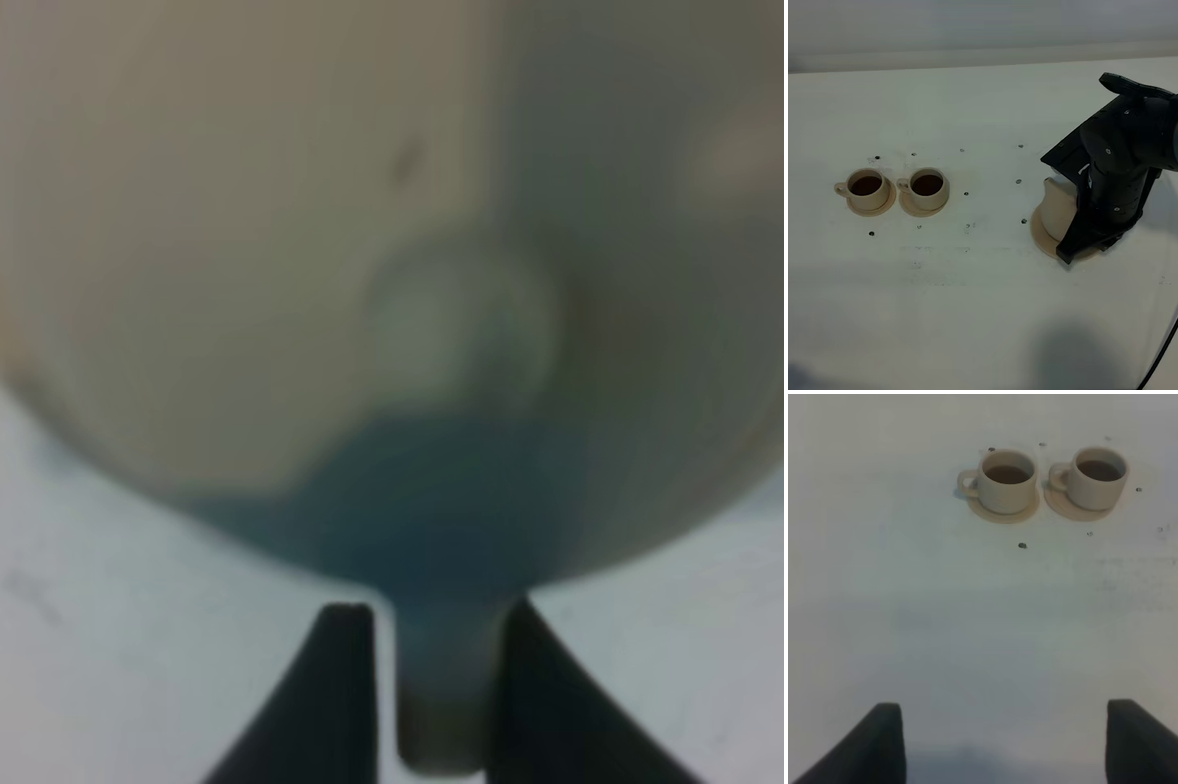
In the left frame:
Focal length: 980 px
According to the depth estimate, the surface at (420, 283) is 143 mm from the camera.
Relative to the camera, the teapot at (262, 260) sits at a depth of 139 mm.
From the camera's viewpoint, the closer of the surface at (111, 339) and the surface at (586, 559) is the surface at (111, 339).
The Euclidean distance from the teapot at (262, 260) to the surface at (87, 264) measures 24 mm.
